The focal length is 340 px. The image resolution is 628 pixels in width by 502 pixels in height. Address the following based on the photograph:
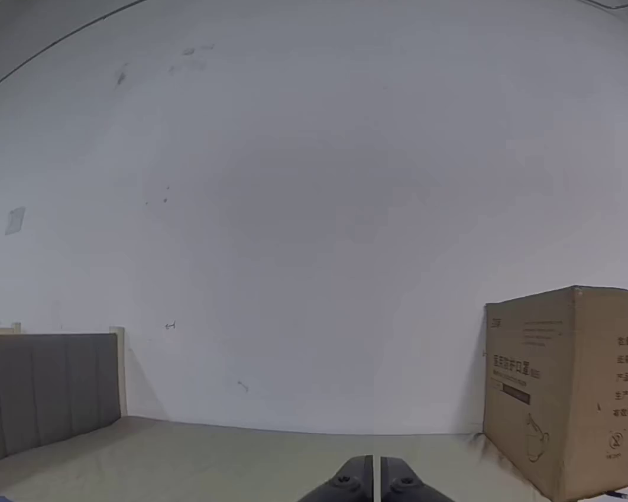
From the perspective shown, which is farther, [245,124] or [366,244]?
[245,124]

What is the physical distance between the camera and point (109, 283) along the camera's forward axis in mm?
1417

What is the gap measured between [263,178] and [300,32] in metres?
0.88

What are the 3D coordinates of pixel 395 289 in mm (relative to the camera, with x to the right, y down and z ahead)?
(301, 139, 1210)

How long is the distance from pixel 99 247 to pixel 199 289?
2.101 feet

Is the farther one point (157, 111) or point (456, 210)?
point (157, 111)

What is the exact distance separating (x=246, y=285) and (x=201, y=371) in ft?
1.28

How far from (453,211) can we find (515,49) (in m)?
1.08

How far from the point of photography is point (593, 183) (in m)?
1.18

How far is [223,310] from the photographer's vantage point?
1.29 metres

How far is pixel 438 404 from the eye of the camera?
3.559 ft

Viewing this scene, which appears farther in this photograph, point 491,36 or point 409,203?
point 491,36

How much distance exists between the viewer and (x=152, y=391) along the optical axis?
1.27 m

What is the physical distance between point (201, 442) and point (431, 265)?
1.04m

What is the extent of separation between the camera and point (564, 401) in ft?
1.72

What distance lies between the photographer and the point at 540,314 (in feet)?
2.30

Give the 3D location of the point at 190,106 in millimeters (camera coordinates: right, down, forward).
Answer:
(-630, -740, 1567)

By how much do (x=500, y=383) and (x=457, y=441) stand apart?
25.7cm

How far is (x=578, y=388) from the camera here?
49.8 centimetres

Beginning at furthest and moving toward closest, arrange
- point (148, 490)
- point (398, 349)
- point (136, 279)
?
point (136, 279), point (398, 349), point (148, 490)

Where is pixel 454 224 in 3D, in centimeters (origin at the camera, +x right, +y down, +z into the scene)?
(53.7, -11.5, 123.2)

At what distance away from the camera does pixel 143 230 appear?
144.3cm

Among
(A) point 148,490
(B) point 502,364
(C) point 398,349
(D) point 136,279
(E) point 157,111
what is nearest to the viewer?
(A) point 148,490
